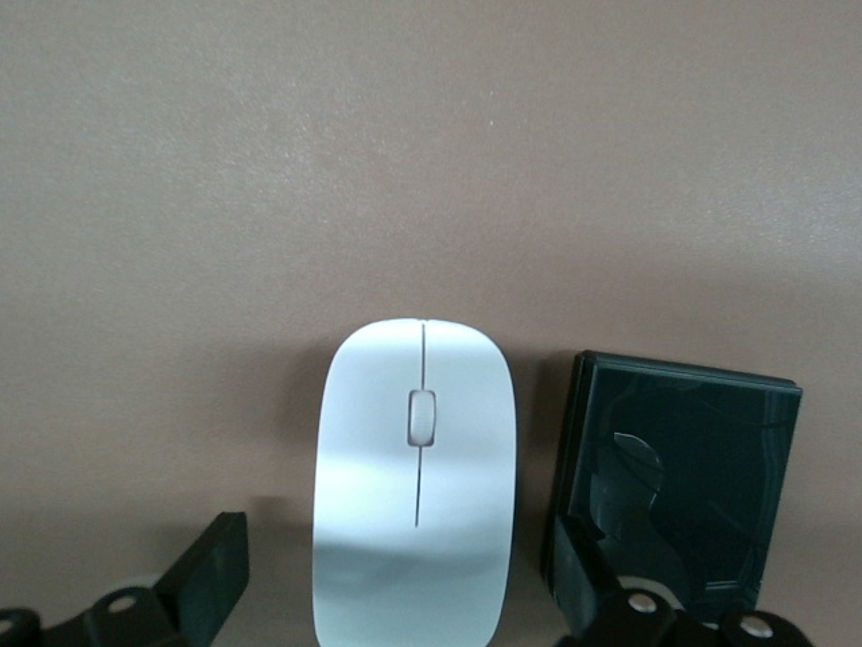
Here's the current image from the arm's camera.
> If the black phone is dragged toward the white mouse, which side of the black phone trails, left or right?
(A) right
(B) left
A
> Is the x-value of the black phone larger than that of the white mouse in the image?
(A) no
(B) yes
B
